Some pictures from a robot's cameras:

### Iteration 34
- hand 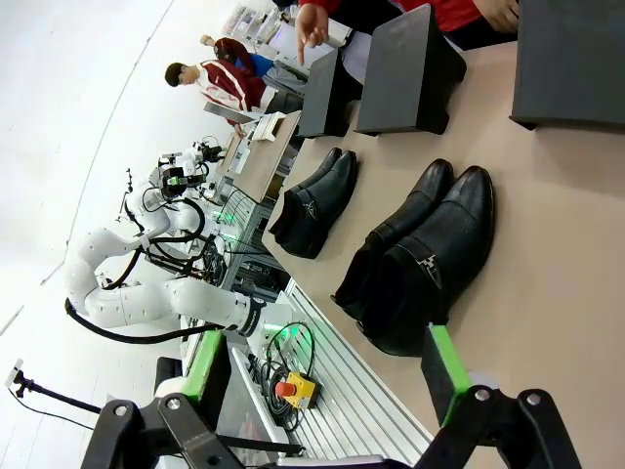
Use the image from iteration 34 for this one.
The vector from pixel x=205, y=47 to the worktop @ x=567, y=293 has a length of 4.73 m.

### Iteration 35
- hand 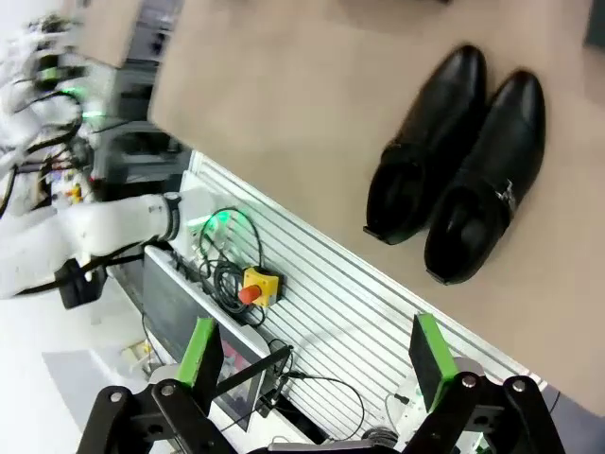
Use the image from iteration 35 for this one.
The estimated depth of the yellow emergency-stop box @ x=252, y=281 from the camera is 0.78 m.
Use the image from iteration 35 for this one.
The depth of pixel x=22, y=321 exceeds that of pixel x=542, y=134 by 1.71 m.
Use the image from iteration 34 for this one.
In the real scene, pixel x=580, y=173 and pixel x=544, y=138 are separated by 0.08 m, point to point.
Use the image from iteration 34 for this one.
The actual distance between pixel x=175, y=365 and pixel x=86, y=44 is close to 3.88 m.
